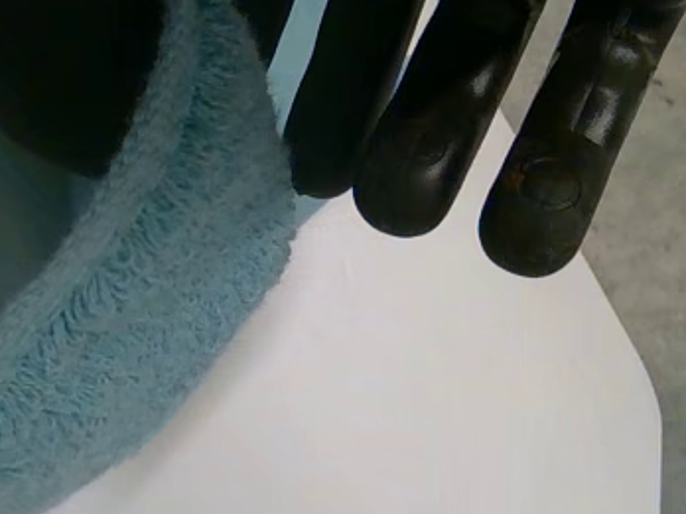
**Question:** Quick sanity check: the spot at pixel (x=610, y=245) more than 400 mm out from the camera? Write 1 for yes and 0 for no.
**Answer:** 1

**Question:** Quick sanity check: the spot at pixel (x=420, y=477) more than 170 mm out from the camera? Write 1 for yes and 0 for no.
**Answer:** 1

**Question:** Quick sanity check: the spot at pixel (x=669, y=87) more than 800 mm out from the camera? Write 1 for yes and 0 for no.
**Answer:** 0

